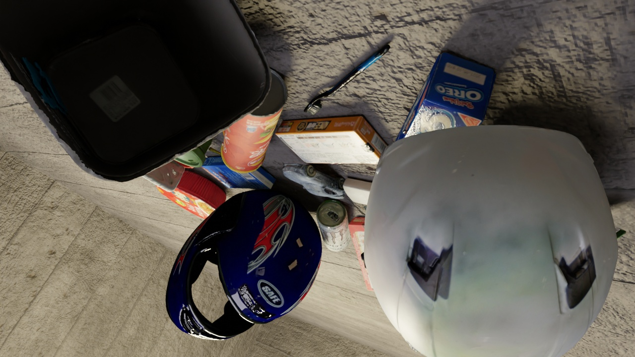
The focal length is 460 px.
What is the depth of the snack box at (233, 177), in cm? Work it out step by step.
Opposite edges: (201, 166), (272, 185)
Real size ≈ 14.8 cm
Apparent size = √((272 - 201)² + (185 - 166)²) = 73 px
Depth = focal length × real size / apparent size = 460 × 14.8 / 73 = 93.3 cm
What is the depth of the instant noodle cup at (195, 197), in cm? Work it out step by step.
Opposite edges: (157, 186), (207, 216)
Real size ≈ 14.7 cm
Apparent size = √((207 - 157)² + (216 - 186)²) = 58 px
Depth = focal length × real size / apparent size = 460 × 14.7 / 58 = 116.6 cm
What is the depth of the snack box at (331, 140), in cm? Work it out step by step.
Opposite edges: (280, 139), (383, 140)
Real size ≈ 14.2 cm
Apparent size = √((383 - 280)² + (140 - 139)²) = 103 px
Depth = focal length × real size / apparent size = 460 × 14.2 / 103 = 63.4 cm
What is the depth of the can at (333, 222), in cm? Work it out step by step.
Opposite edges: (330, 199), (335, 251)
Real size ≈ 10.3 cm
Apparent size = √((335 - 330)² + (251 - 199)²) = 52 px
Depth = focal length × real size / apparent size = 460 × 10.3 / 52 = 91.1 cm
